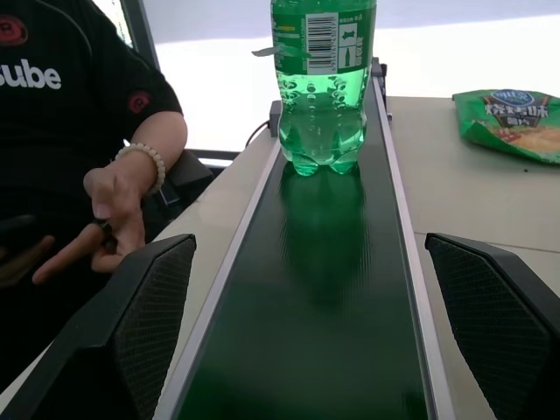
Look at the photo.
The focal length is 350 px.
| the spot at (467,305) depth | 0.082 metres |
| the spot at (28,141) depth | 0.489 metres |
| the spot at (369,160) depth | 0.257 metres |
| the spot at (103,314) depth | 0.061 metres |
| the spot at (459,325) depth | 0.087 metres |
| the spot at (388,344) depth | 0.124 metres |
